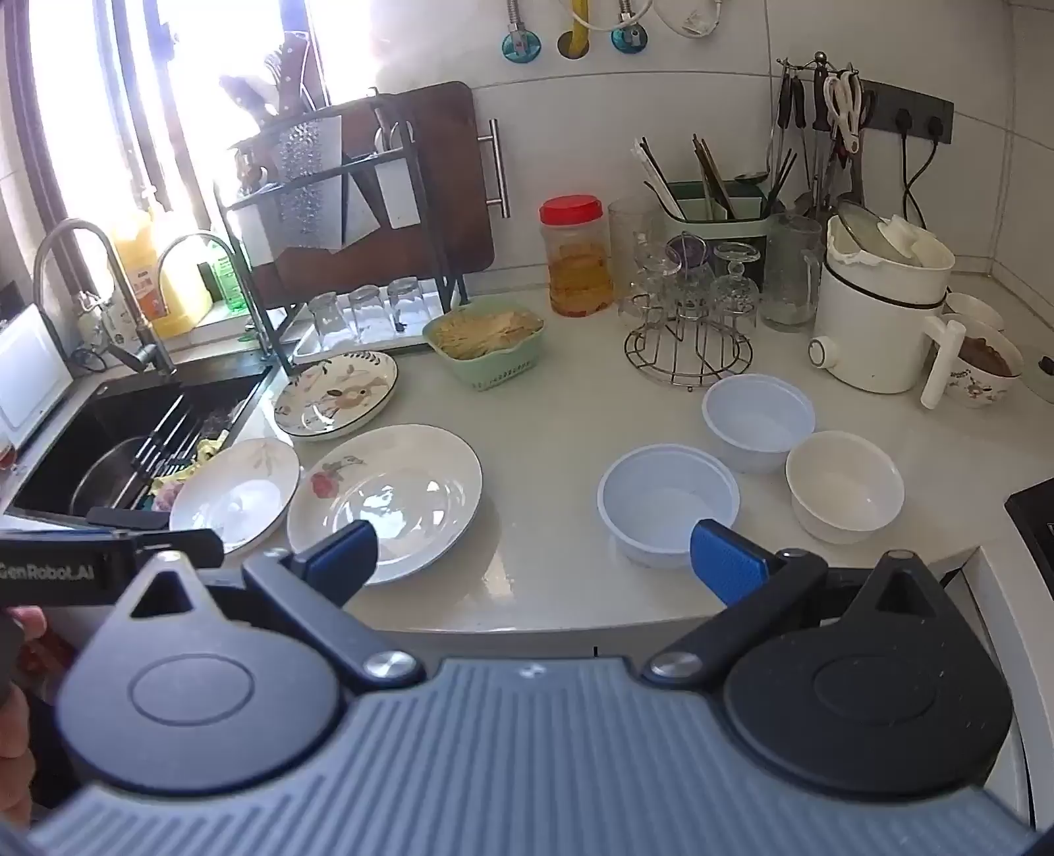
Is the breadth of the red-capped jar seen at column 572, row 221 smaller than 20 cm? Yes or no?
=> Yes.
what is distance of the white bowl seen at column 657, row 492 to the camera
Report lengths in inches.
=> 17.1 in.
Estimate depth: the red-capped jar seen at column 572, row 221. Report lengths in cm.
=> 64.3 cm.
